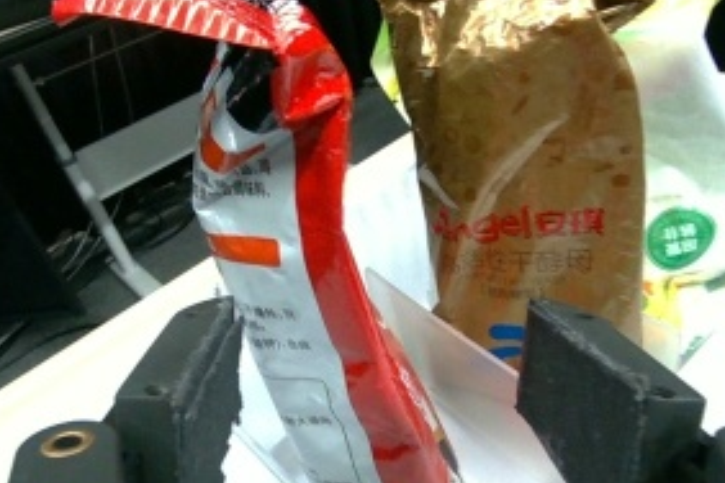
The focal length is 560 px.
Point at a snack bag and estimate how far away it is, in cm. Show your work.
Pixel: (515, 78)
Opposite edges: (420, 181), (644, 181)
Size in pixels = 644 − 420 = 224 px
Real size ≈ 7.2 cm
Depth = focal length × real size / size in pixels = 560 × 7.2 / 224 = 18.0 cm
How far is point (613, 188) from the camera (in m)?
0.18
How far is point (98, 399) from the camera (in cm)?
32.7
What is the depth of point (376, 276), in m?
0.26
